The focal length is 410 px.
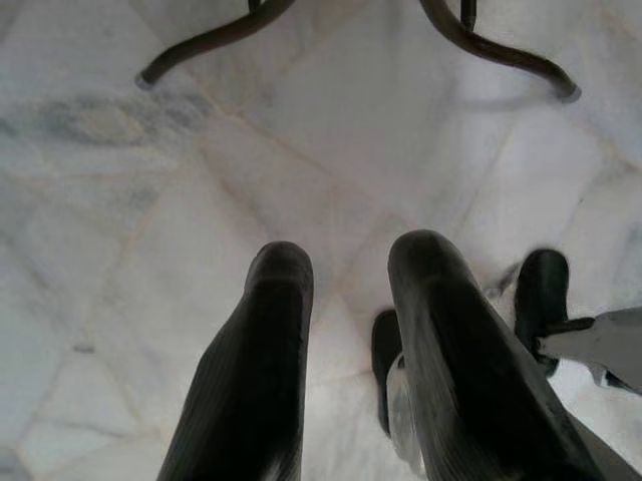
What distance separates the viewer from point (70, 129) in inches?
25.09

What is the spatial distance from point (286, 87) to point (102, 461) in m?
0.662

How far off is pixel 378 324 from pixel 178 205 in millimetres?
357

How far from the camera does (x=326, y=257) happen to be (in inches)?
24.62

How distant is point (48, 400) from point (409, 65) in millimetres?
773

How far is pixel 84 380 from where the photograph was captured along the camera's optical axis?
650 mm

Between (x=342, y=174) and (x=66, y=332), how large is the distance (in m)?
0.502

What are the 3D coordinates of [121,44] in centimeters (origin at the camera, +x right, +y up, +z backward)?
(-31.2, 30.1, -62.7)

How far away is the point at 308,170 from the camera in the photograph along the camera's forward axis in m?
0.620

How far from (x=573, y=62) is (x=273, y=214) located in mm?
503

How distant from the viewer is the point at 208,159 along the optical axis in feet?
2.053

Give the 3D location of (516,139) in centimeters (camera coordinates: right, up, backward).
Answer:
(28.8, 15.0, -61.2)

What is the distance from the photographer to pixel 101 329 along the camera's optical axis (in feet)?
2.111

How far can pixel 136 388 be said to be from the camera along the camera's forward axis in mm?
647

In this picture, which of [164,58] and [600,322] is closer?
[600,322]

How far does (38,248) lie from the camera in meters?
0.644

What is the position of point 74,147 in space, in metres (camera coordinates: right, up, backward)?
(-0.391, 0.143, -0.637)

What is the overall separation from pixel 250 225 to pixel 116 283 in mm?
231

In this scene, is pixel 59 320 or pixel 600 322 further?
pixel 59 320

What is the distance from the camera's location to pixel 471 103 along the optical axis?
611mm
